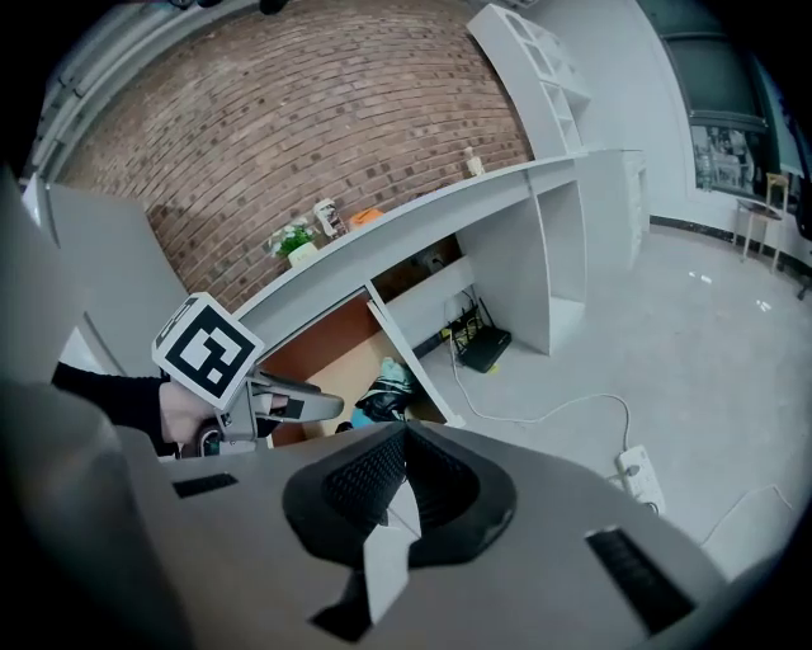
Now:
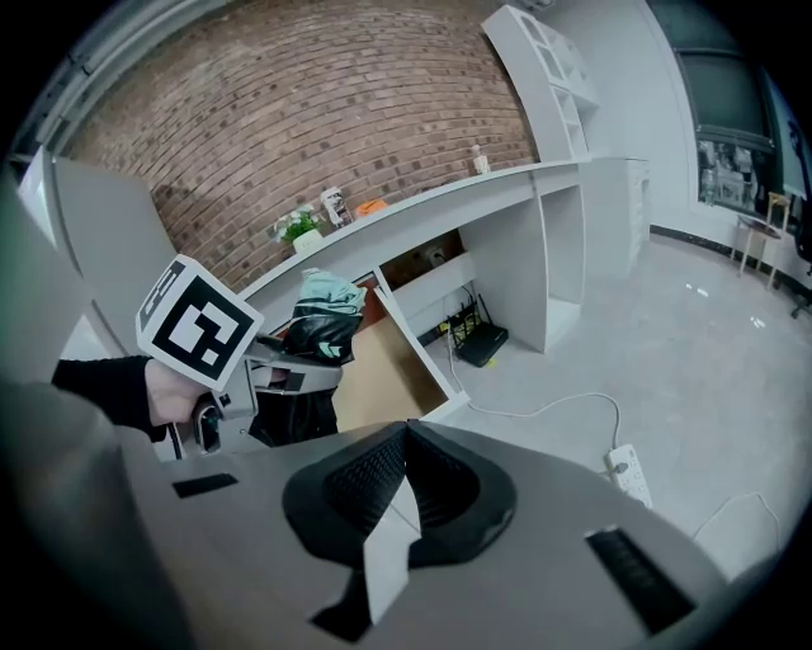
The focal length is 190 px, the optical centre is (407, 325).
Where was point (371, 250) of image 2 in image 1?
[366, 261]
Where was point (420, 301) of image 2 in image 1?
[419, 308]
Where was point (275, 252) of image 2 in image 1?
[272, 266]
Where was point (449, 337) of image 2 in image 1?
[451, 342]
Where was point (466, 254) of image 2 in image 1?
[464, 258]
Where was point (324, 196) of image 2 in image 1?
[317, 208]
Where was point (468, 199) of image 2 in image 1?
[461, 204]
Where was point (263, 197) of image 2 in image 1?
[257, 212]
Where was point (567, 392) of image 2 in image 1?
[575, 395]
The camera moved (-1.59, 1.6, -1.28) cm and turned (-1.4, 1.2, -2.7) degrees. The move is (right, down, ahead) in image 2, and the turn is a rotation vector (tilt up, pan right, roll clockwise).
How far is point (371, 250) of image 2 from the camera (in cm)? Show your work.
Same point in image 1: (366, 261)
Lens distortion: small
With the camera's turn undone = (366, 261) rotated by (1.4, -1.2, 2.7) degrees = (365, 253)
Shift in x = 365 - 371 = -6 px, too small to triangulate
Estimated depth ≈ 33.8 cm
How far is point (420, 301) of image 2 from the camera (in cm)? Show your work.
Same point in image 1: (419, 308)
Lens distortion: small
With the camera's turn undone = (419, 308) rotated by (1.4, -1.2, 2.7) degrees = (416, 304)
Shift in x = 416 - 420 = -4 px, too small to triangulate
Estimated depth ≈ 88.4 cm
